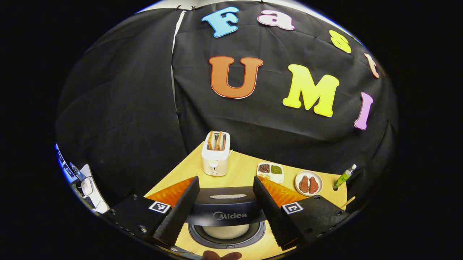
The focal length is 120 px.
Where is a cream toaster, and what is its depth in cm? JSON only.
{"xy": [216, 156], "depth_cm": 43.0}
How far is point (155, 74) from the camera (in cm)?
52.4
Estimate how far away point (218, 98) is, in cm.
66.9
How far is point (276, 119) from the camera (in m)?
0.621
